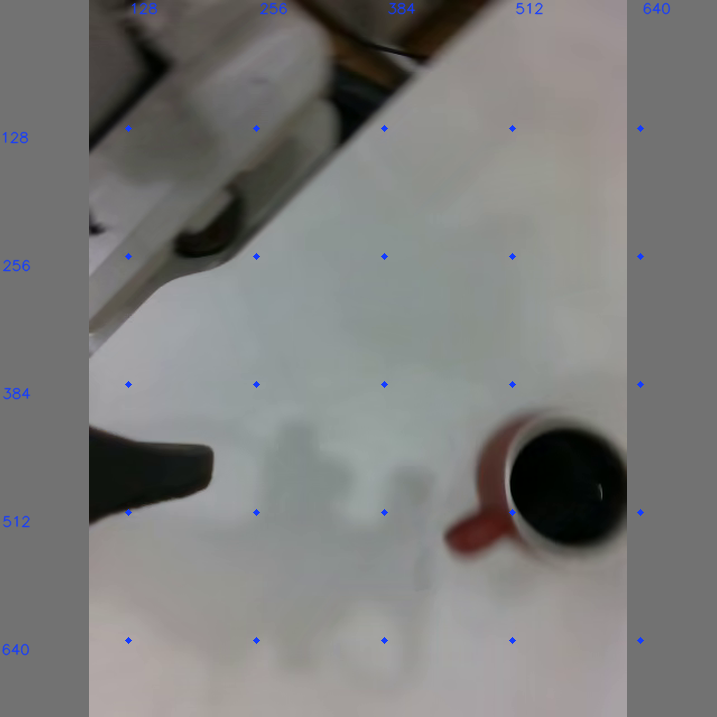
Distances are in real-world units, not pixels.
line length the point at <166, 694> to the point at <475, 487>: 26.1 centimeters.
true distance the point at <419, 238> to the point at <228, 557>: 27.6 centimeters.
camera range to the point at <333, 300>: 51.8 centimeters.
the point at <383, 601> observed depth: 48.5 centimeters.
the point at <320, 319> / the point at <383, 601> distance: 20.8 centimeters.
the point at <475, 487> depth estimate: 49.5 centimeters.
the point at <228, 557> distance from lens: 49.3 centimeters.
